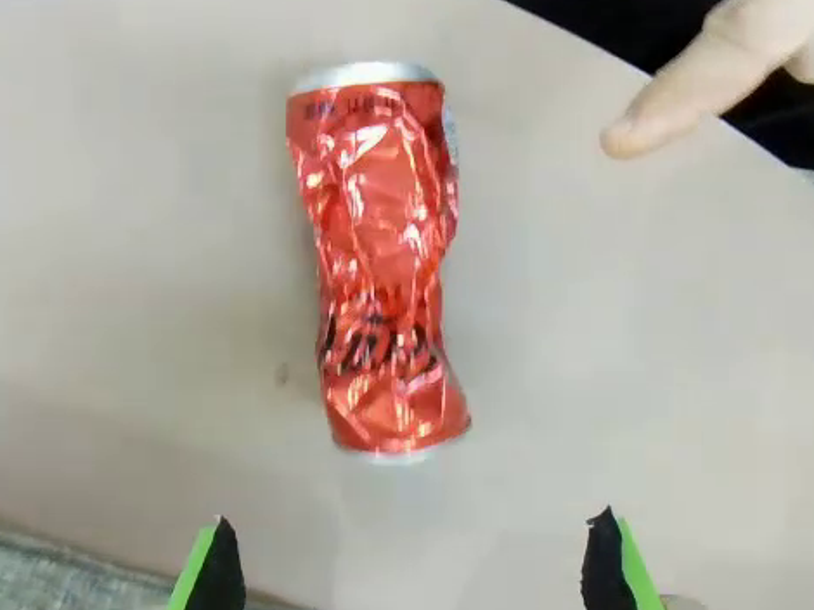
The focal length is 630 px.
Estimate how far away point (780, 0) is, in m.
0.123
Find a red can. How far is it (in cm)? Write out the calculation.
Position in the image: (378, 311)
Edges: (358, 62), (413, 453)
Size in pixels = √((413 − 358)² + (453 − 62)²) = 395 px
Real size ≈ 12.6 cm
Distance = focal length × real size ÷ size in pixels = 630 × 12.6 ÷ 395 = 20.1 cm
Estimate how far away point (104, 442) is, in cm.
23.5
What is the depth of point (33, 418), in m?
0.226
